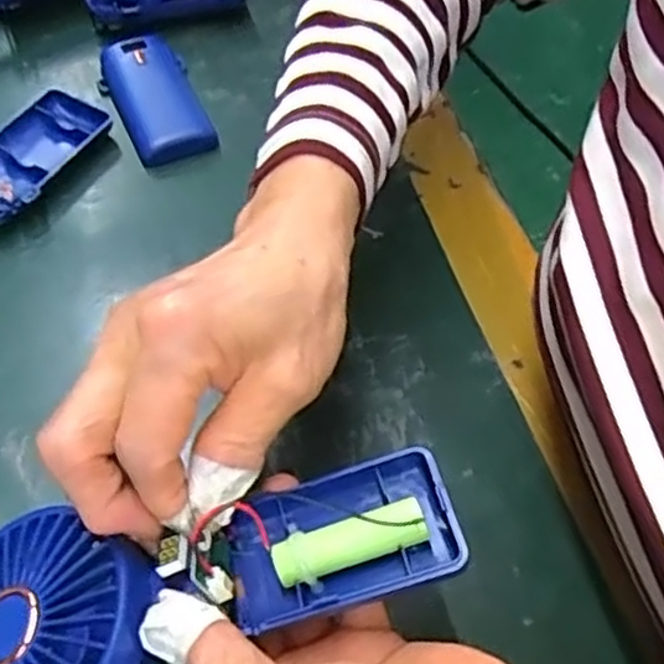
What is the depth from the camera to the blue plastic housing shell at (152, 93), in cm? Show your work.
Edges: (124, 39), (184, 159)
True size across the view ≈ 7.5 cm
Size in pixels = sqrt((184 - 124)^2 + (159 - 39)^2) = 134 px
Focal length ≈ 780 px
Depth = focal length * true size / size in pixels = 780 * 7.5 / 134 = 43.7 cm
